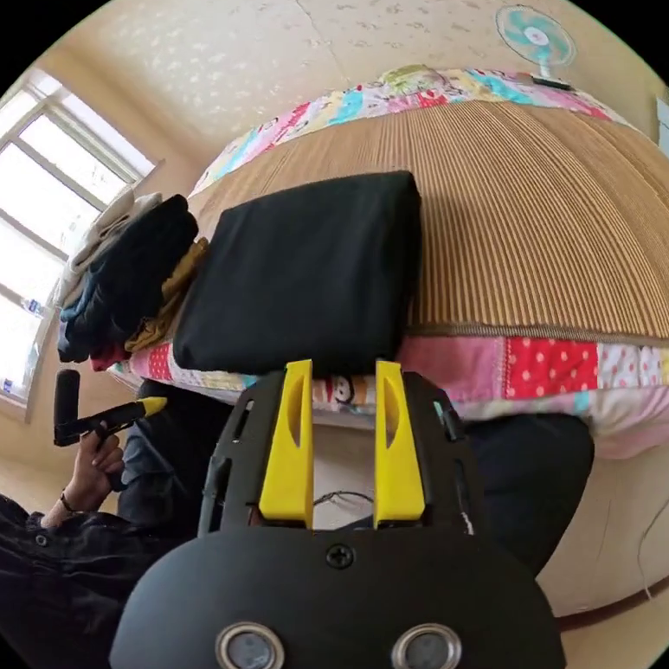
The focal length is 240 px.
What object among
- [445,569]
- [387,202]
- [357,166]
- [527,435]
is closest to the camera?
[445,569]

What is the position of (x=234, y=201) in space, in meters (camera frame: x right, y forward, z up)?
(-0.310, 0.671, 0.426)

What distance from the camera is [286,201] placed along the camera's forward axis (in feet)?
1.12

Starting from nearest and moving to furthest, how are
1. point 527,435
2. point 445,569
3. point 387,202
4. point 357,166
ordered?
point 445,569
point 527,435
point 387,202
point 357,166

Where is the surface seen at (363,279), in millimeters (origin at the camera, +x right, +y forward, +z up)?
(28, 229, 53)

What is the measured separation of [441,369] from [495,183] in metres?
0.32

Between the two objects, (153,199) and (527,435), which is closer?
(527,435)

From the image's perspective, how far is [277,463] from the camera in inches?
2.58

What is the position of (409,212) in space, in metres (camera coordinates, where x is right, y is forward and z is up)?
(0.086, 0.258, 0.144)

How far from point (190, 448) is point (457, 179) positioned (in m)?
0.68

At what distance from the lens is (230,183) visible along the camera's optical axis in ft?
2.68

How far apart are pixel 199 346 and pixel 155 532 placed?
324 mm

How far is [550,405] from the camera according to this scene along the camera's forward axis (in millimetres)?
168

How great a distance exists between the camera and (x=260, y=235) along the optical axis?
33.9 cm

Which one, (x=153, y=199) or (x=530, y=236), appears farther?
(x=153, y=199)

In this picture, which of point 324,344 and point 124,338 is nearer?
point 324,344

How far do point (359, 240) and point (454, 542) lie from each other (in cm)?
25.5

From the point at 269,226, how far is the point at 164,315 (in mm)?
348

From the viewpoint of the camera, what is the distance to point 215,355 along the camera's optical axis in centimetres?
29.7

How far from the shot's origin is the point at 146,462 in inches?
13.18

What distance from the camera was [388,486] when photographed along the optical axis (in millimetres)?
59

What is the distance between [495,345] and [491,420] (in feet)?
0.26

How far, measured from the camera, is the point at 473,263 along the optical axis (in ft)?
0.81
